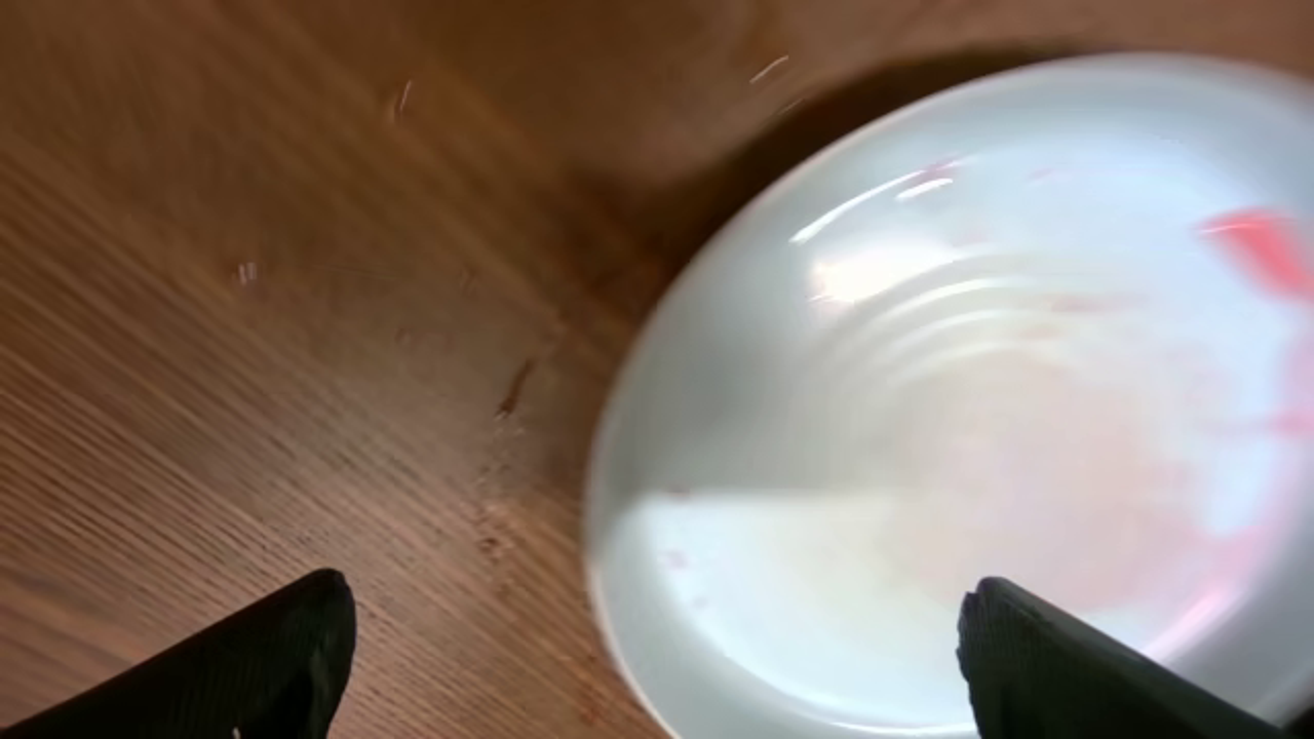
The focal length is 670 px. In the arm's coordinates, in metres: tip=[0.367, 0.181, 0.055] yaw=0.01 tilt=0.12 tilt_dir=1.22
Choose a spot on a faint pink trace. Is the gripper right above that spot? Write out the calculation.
Faint pink trace: pixel (1253, 235)
Where the gripper would land: (645, 434)
Gap right in the picture ≈ 0.126 m
Gap up in the picture ≈ 0.047 m
Picture right, in the arm's axes = (cos(yaw), sin(yaw)) = (cos(0.01), sin(0.01)) = (1.000, 0.010)
Picture up, in the arm's axes = (-sin(yaw), cos(yaw)) = (-0.010, 1.000)
Move = gap right * picture right + gap up * picture up = 0.126 * (1.000, 0.010) + 0.047 * (-0.010, 1.000) = (0.126, 0.048) m
Goal = tip + move = (0.367, 0.181) + (0.126, 0.048) = (0.493, 0.229) m
Distance to move = sqrt(0.126^2 + 0.048^2) = 0.135 m
Lined up (within 0.02 m)? 0.135 >= 0.02, so no
